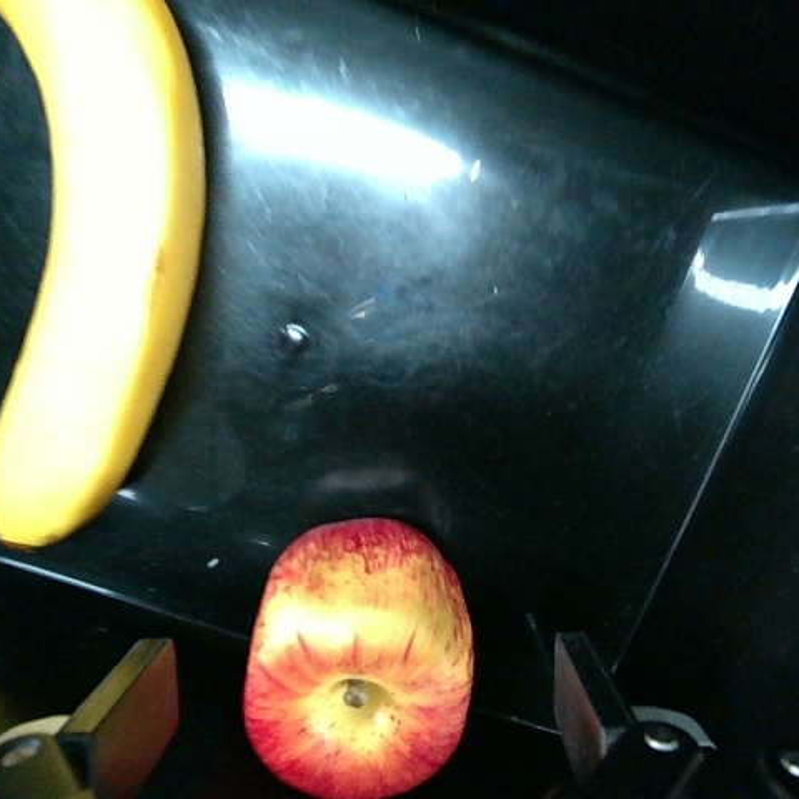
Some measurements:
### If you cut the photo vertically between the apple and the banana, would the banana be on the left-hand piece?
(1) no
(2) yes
2

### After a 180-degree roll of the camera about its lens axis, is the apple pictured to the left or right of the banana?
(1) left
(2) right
1

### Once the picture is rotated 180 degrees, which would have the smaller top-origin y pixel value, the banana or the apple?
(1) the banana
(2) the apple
2

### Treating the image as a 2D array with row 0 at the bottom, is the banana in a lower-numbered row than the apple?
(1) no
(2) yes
1

